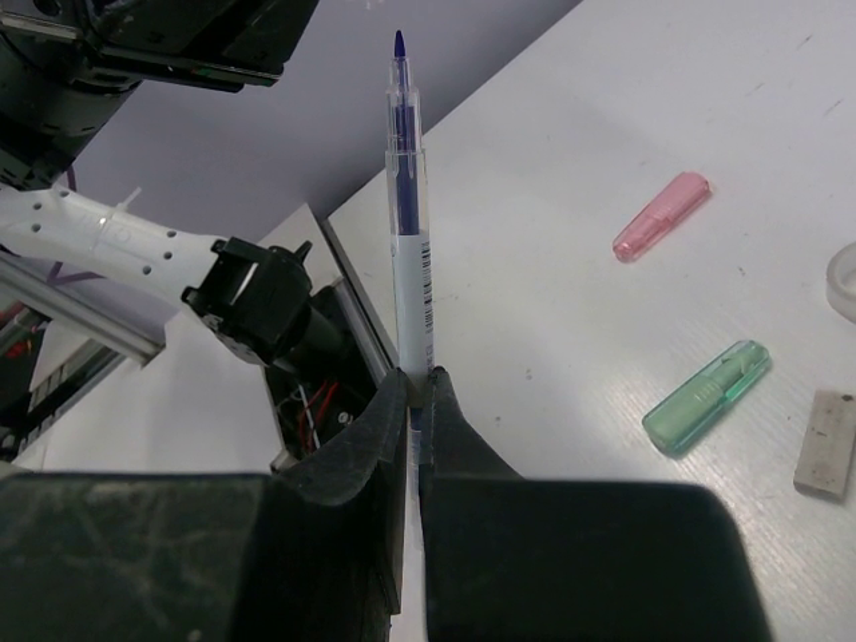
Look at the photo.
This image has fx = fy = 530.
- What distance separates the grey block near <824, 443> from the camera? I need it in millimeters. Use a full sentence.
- Looking through the camera, the grey block near <824, 443> is about 264 mm away.
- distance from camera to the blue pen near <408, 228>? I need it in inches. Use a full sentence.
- The range from the camera to the blue pen near <408, 228> is 5.0 in.
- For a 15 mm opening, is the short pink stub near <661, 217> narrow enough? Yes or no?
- No
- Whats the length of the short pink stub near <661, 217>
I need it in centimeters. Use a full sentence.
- The true length of the short pink stub near <661, 217>, not its pixel size, is 8.6 cm.
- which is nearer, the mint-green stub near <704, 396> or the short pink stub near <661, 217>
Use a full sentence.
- Between the mint-green stub near <704, 396> and the short pink stub near <661, 217>, the one that comes first in depth is the mint-green stub.
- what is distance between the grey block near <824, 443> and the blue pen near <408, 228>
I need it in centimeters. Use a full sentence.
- From the grey block near <824, 443> to the blue pen near <408, 228> it is 25.9 cm.
